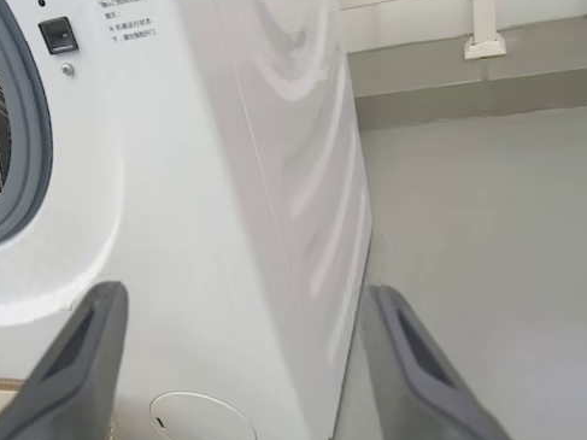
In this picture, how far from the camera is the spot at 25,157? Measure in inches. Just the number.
16
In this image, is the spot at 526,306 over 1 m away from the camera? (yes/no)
No
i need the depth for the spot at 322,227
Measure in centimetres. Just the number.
58
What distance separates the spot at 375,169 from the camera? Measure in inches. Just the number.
39
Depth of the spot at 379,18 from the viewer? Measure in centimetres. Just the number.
113
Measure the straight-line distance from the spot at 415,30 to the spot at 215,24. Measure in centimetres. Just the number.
86
